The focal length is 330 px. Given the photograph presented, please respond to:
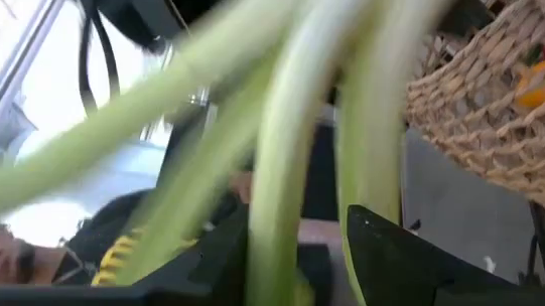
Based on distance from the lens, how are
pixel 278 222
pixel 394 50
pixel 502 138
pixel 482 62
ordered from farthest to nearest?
pixel 502 138, pixel 482 62, pixel 394 50, pixel 278 222

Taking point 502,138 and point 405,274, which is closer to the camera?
point 405,274

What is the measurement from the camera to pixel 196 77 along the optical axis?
0.11m

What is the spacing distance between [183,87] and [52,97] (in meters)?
3.25

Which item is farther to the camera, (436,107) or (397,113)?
(436,107)

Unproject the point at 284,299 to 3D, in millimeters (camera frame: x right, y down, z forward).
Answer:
(3, 41, 90)

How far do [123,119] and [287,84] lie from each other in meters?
0.05

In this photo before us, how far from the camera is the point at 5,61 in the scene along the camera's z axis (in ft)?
7.31

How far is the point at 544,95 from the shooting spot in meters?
0.23

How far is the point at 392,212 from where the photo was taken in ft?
0.37

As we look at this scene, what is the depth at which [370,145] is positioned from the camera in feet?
0.37

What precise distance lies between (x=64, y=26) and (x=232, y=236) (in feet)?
11.51

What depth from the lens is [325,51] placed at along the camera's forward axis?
0.10 meters

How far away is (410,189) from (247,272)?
235.2 cm

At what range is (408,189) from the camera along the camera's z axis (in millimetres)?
2261

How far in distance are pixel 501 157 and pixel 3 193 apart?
33.3cm

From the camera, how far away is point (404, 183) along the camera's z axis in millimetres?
2345

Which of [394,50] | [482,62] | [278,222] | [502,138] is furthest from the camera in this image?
[502,138]

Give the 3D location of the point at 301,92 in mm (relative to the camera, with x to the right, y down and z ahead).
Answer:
(9, -18, 97)

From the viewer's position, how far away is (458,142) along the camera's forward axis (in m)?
0.30

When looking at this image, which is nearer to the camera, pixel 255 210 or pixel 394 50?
pixel 255 210

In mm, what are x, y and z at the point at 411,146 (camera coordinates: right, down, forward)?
(1001, -47, 2337)

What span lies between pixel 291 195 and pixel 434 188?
209.1 cm
